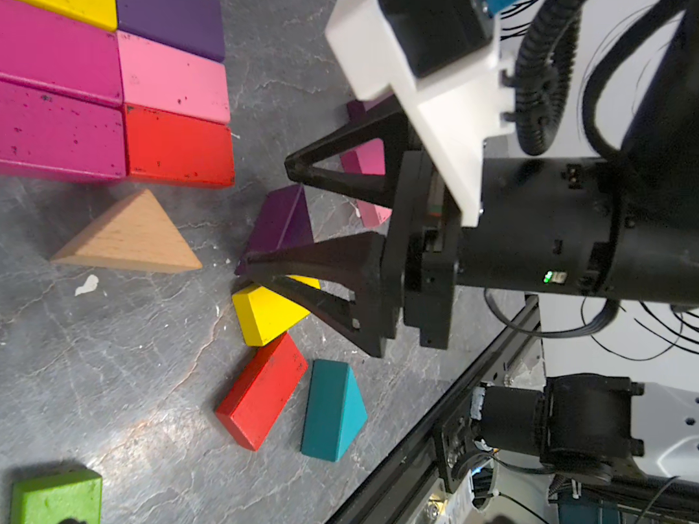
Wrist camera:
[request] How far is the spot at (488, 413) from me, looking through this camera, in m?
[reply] Its depth is about 0.476 meters.
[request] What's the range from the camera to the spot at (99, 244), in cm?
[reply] About 15.1 centimeters.
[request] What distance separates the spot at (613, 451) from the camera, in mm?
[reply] Somewhere near 397 millimeters.
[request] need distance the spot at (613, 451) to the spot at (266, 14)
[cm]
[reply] It's about 41.9 centimeters.
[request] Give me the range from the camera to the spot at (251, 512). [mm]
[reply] Looks like 237 millimeters.
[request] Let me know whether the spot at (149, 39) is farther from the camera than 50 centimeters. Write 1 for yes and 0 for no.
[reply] 0
